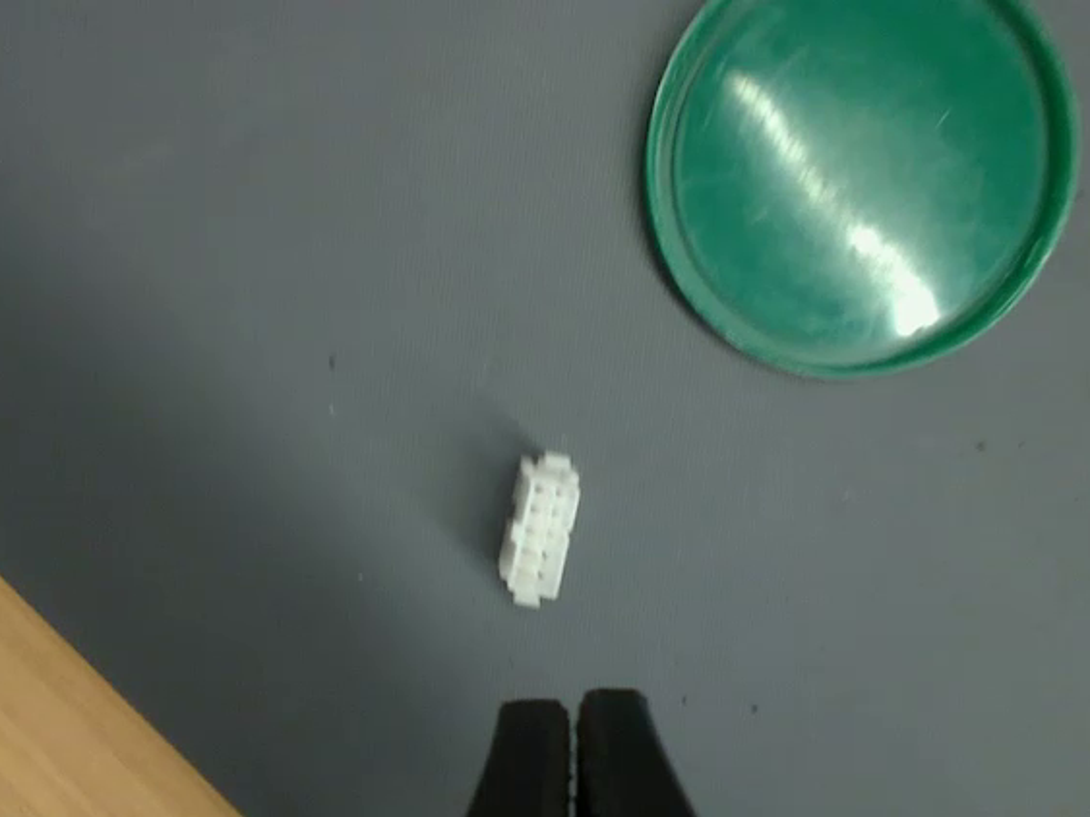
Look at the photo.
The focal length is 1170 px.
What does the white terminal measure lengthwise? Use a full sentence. Taking its longest dimension, the white terminal measures about 1.2 inches.
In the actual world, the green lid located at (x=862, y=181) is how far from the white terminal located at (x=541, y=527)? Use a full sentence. The 3D distance between the green lid and the white terminal comes to 3.7 inches.
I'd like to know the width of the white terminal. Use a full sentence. The physical width of the white terminal comes out to 0.5 inches.
